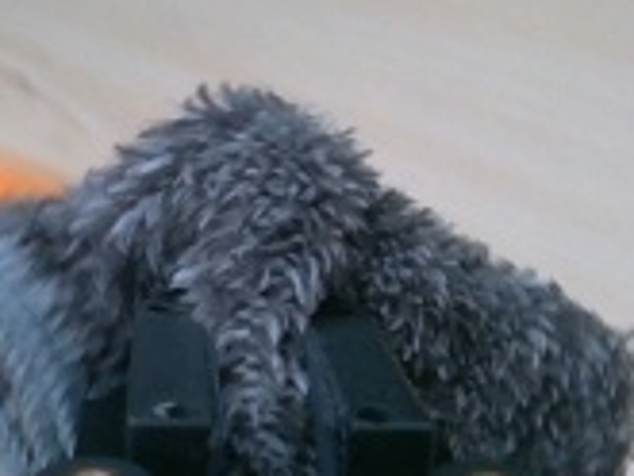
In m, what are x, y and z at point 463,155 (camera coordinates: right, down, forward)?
(0.050, -0.029, 0.313)

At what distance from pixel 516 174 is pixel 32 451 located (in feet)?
0.783

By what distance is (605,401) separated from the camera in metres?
0.112

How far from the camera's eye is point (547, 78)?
13.65 inches

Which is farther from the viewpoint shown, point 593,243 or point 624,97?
point 624,97

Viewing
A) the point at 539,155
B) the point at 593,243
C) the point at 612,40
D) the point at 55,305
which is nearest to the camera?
the point at 55,305

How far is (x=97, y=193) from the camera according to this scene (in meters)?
0.097

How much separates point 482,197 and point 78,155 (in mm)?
170

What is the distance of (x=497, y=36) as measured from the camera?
37.9 cm

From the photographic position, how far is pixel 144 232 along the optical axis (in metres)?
0.095

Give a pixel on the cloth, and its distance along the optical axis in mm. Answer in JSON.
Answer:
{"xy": [270, 251], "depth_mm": 95}

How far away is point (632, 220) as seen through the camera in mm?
273

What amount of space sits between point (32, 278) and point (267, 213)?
2.8 centimetres

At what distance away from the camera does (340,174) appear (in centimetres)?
10.6

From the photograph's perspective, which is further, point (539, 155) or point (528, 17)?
point (528, 17)

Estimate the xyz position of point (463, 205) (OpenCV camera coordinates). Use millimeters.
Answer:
(46, -10, 290)

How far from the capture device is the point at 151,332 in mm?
87
